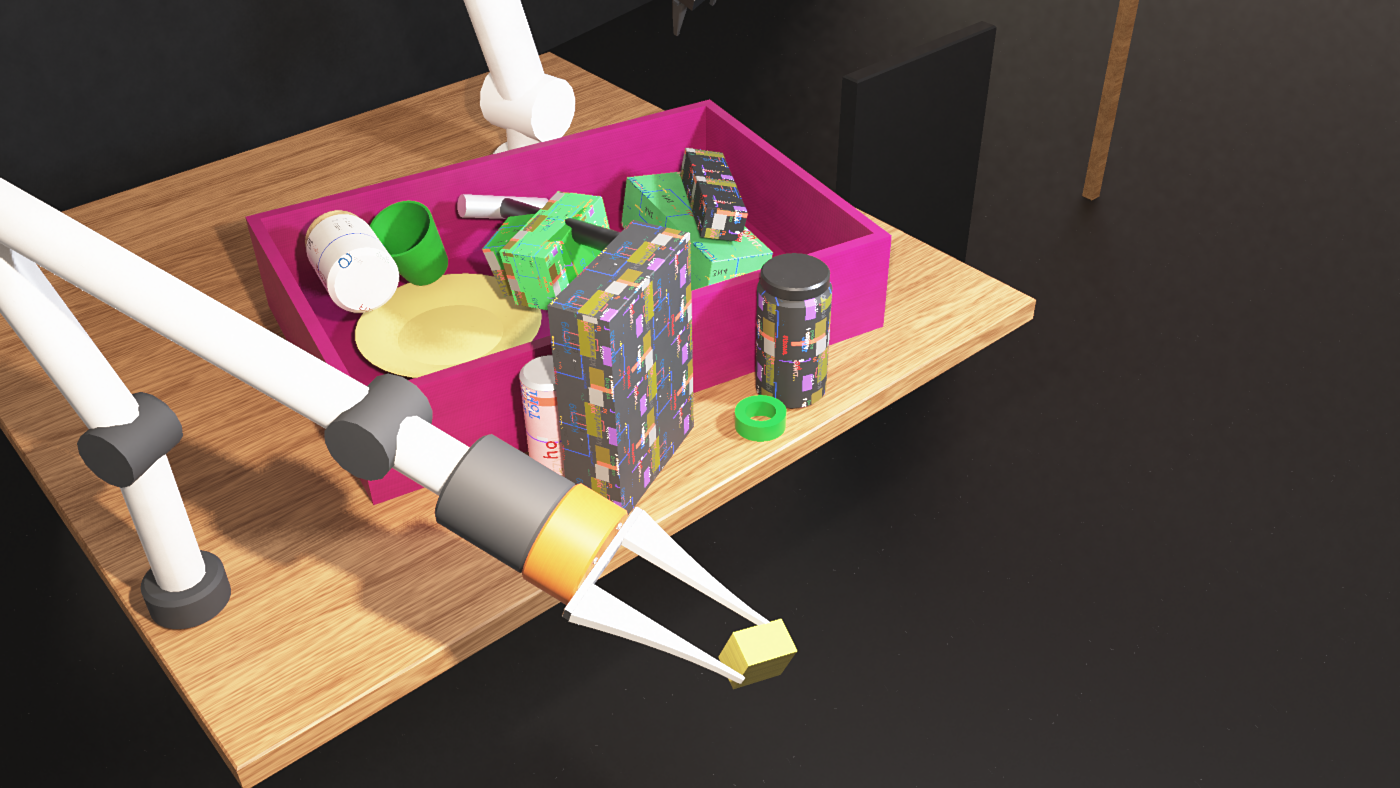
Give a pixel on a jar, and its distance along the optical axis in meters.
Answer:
(793,329), 1.266 meters

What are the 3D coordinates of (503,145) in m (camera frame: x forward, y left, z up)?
(1.747, 0.270, 0.341)

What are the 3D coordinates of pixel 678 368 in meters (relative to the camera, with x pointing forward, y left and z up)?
(1.231, 0.021, 0.025)

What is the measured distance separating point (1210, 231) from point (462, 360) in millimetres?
2596

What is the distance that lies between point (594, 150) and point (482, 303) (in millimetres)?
259

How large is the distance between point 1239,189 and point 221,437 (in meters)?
3.082

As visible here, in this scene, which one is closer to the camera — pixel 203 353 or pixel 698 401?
pixel 203 353

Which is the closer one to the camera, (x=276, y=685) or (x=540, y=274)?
(x=276, y=685)

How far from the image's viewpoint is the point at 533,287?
1380 mm

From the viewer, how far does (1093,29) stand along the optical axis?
4493 mm

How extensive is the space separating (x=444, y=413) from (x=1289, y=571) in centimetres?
183.2

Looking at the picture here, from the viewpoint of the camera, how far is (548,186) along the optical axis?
1.590m

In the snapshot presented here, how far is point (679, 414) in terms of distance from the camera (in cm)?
126.5

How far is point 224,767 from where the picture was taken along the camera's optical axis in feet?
6.827

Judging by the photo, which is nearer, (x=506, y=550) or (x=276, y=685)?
(x=506, y=550)

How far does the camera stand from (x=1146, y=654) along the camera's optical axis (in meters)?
2.245

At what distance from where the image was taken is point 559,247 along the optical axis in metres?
1.364

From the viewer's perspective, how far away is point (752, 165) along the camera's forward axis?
62.24 inches
